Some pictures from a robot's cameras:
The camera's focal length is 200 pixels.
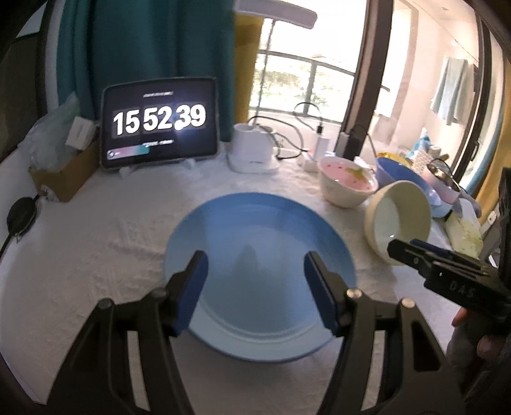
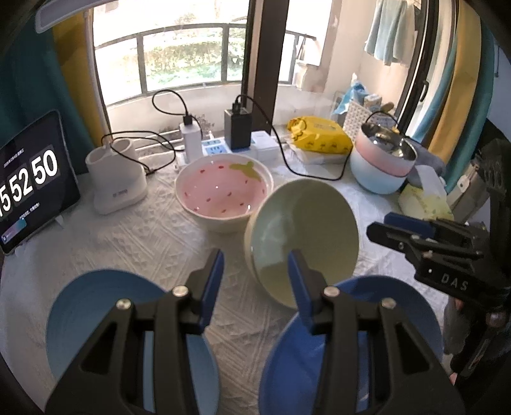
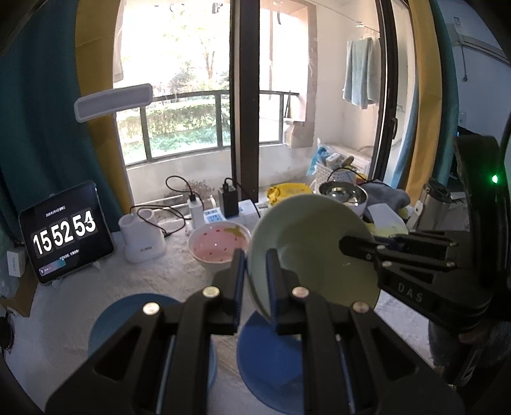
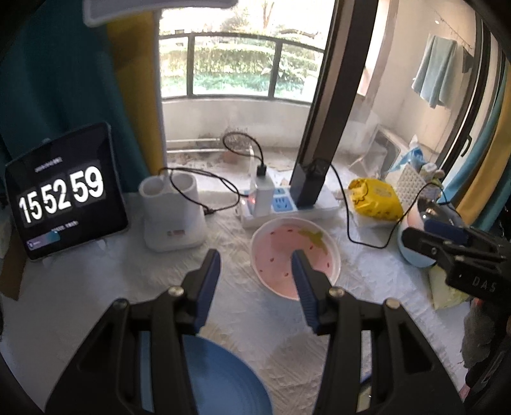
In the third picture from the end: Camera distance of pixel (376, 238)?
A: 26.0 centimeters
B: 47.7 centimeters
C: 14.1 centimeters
C: 14.1 centimeters
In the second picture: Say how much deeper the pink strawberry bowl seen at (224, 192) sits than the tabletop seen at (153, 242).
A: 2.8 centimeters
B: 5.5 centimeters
B: 5.5 centimeters
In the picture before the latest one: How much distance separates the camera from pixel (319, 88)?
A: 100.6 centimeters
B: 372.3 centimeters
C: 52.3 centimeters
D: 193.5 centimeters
D: 193.5 centimeters
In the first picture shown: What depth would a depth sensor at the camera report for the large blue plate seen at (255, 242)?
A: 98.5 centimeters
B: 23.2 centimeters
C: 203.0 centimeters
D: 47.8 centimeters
B: 23.2 centimeters
